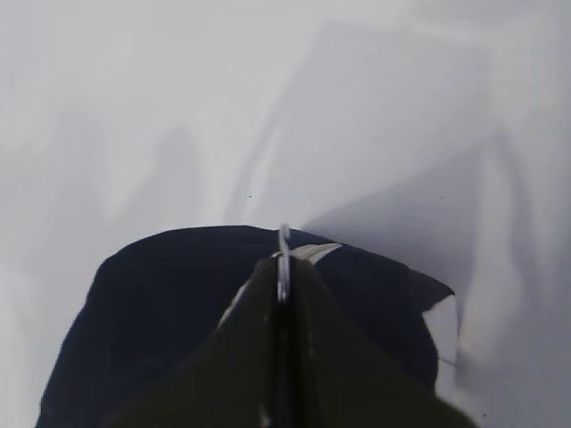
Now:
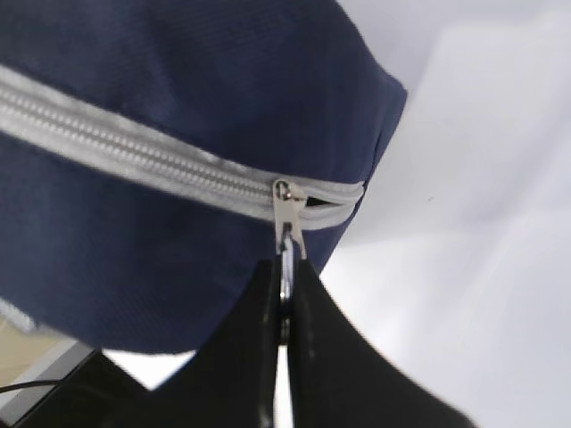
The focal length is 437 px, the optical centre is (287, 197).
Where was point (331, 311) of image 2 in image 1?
on the gripper
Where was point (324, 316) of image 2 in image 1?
on the gripper
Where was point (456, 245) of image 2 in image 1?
out of view
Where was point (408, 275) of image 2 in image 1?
out of view
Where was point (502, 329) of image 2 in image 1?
out of view
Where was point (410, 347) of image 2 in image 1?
out of view
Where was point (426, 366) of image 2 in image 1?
out of view
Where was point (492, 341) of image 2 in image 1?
out of view
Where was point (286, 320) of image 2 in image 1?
on the gripper
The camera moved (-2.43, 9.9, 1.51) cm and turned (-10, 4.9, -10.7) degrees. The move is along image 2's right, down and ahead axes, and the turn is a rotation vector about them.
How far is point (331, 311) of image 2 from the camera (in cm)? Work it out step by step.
In image 1: it moves with the camera, so can't triangulate
Estimated depth ≈ 9.0 cm
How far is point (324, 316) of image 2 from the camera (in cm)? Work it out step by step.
In image 1: it moves with the camera, so can't triangulate
Estimated depth ≈ 8.8 cm
